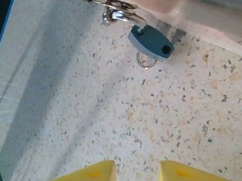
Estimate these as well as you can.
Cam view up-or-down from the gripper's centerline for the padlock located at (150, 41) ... Up
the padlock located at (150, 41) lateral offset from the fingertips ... Right: 8mm
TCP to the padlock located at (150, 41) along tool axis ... 70mm
